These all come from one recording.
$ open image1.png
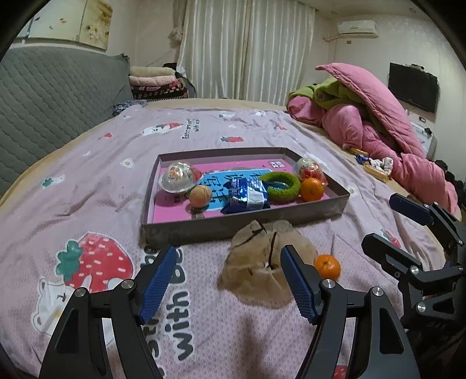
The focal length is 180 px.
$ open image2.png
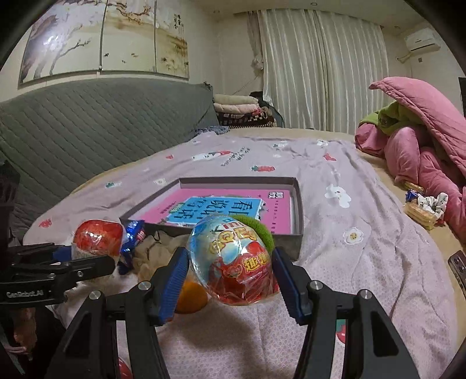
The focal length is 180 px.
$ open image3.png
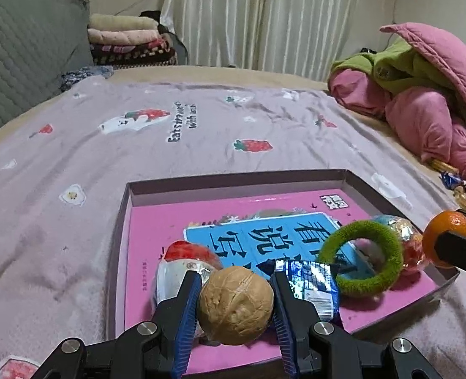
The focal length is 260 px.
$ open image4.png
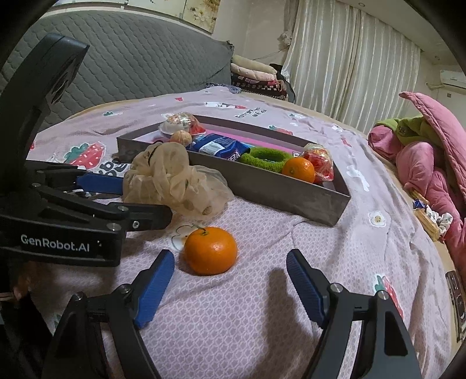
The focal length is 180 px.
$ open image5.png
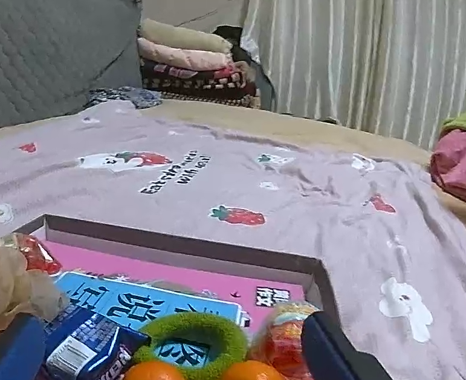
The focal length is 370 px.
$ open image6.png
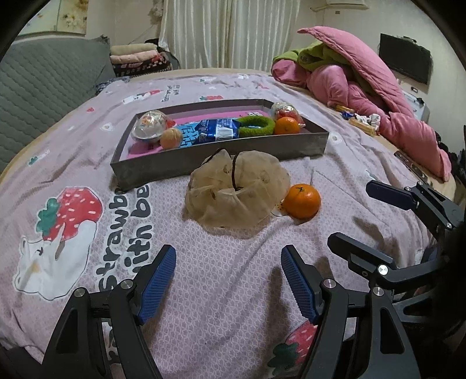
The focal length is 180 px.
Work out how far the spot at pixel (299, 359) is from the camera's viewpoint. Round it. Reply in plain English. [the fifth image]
It's about 20 cm away.
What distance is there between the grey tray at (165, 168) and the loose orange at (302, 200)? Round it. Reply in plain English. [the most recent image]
About 15 cm apart.
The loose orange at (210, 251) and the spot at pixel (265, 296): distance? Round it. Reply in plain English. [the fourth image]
About 5 cm, straight-line.
